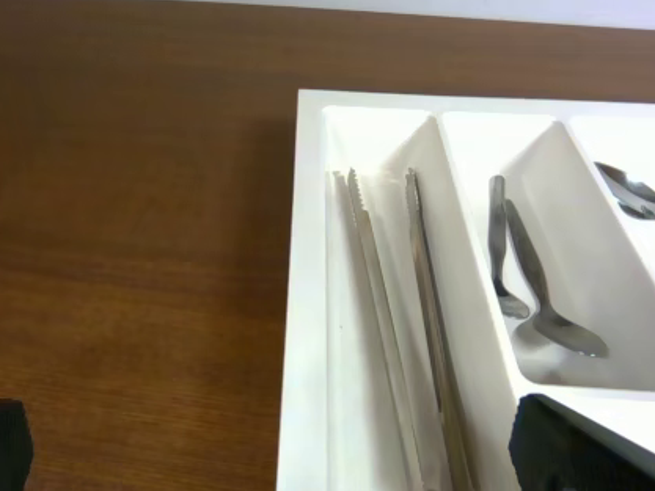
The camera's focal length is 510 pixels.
Pixel (x=8, y=99) has a depth from the camera of 41.1 cm.
The distance of pixel (x=44, y=275) from pixel (x=418, y=410) is about 22.3 cm.
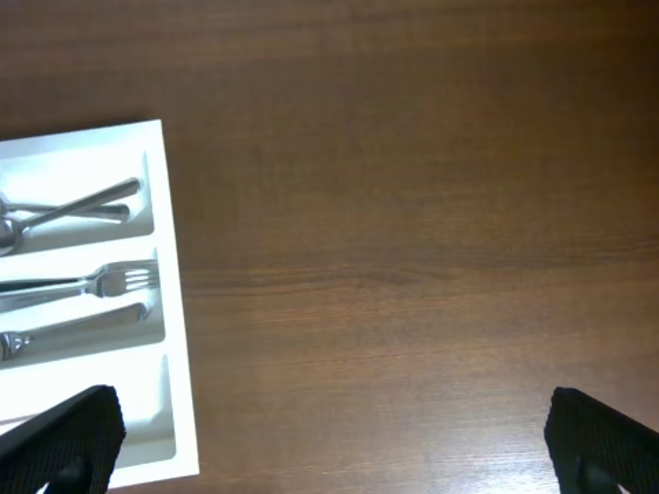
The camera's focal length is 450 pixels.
Pixel (x=151, y=343) has a depth from the camera of 40.8 cm.
The distance of pixel (x=151, y=343) from pixel (x=35, y=268) is about 16.0 cm.
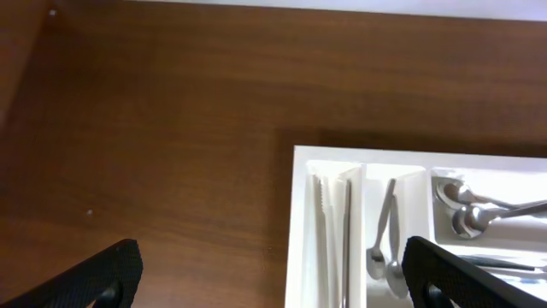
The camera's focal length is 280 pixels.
Pixel (x=185, y=98) has a depth from the camera of 47.1 cm.
The distance of pixel (x=443, y=13) from pixel (x=349, y=142) is about 27.7 cm.
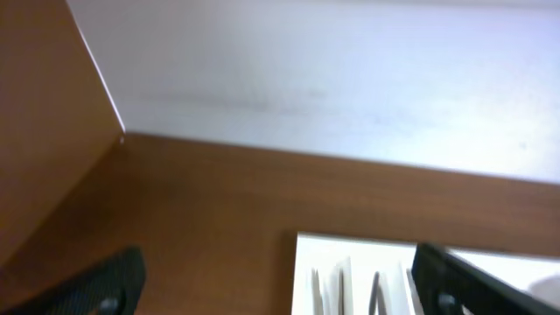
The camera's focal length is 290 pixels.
Pixel (x=203, y=165) has a depth from the camera of 69.2 cm.
The distance of pixel (x=507, y=38) from pixel (x=437, y=152) is about 26.5 cm.
